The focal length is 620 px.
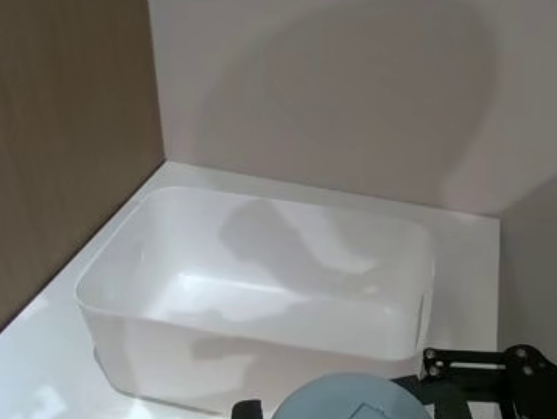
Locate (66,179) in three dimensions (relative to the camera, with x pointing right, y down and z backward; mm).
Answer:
(-241, -33, -719)

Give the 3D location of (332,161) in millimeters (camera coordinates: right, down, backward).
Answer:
(76, -67, -854)

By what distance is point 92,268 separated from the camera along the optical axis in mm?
563

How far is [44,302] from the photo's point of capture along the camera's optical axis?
27.36 inches

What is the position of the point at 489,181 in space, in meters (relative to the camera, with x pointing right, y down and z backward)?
(0.278, -0.037, -0.791)

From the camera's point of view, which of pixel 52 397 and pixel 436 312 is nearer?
pixel 52 397

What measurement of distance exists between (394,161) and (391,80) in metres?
0.11

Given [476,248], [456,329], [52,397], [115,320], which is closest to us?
[115,320]

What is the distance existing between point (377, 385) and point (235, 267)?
517 mm

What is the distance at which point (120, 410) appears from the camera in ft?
1.88

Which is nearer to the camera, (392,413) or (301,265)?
(392,413)

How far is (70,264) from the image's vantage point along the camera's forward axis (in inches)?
29.68

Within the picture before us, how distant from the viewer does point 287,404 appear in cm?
18.8

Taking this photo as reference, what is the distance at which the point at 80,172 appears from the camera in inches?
29.23

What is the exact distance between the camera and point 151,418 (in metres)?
0.56

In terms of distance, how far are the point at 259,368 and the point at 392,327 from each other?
0.673 feet

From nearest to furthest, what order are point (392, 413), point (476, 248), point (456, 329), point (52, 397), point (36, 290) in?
point (392, 413) < point (52, 397) < point (456, 329) < point (36, 290) < point (476, 248)

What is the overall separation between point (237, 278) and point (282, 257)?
63mm

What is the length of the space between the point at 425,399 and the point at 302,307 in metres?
0.41

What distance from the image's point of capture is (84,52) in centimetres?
70.5

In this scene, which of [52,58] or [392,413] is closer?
[392,413]

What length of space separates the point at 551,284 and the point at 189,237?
51.5 cm

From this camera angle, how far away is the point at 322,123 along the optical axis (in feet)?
2.72
